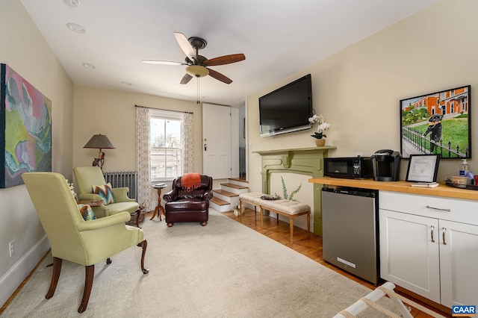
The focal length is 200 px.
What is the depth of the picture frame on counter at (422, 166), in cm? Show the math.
Endpoints: (407, 168), (438, 168)
Physical size ≈ 29.4 cm
Size in the image = 438 - 407 = 31 px
Distance from the camera = focal length · physical size / size in the image = 200 · 29.4 / 31 = 189.7 cm
